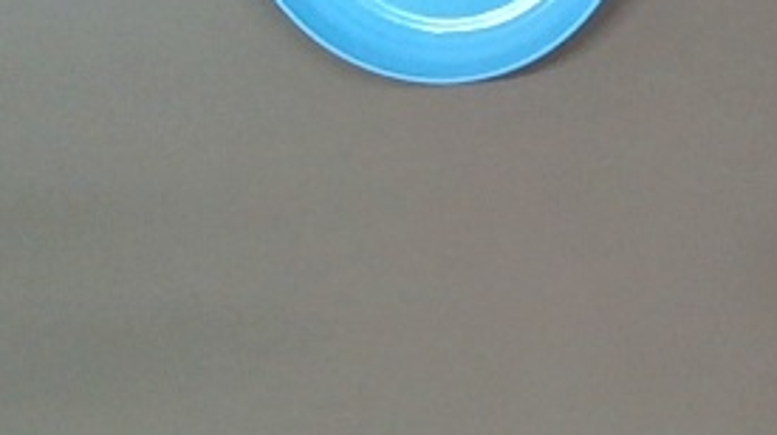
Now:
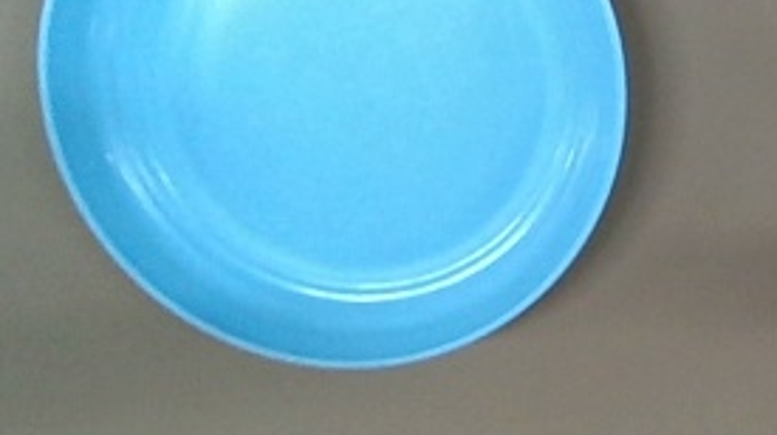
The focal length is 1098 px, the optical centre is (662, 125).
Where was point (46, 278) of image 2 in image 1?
[221, 31]
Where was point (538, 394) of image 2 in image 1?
[575, 115]
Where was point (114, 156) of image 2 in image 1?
out of view
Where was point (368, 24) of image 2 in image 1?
out of view
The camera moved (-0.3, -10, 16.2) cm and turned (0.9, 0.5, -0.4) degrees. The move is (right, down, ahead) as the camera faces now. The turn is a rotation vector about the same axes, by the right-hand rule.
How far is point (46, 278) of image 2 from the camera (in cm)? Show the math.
Same point in image 1: (221, 31)
Lens distortion: small
Corrected for the turn = (221, 31) rotated by (-0.9, -0.5, 0.4) degrees = (211, 45)
Shift in y = 45 - 278 = -233 px
Pixels from centre = 45 - 125 = -80 px
Depth = (focal length * move down - pixels from centre * move ahead) / shift = (1098 * (-10) - (-80) * 16.2) / (-233) = (-10980 - (-1296)) / (-233) = -9684 / (-233) = 41.6 cm
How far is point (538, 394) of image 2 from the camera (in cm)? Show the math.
Same point in image 1: (575, 115)
Lens distortion: small
Corrected for the turn = (575, 115) rotated by (-0.9, -0.5, 0.4) degrees = (565, 132)
Shift in y = 132 - 394 = -262 px
Pixels from centre = 132 - 125 = 7 px
Depth = (focal length * move down - pixels from centre * move ahead) / shift = (1098 * (-10) - 7 * 16.2) / (-262) = (-10980 - 113.4) / (-262) = -11093.4 / (-262) = 42.3 cm
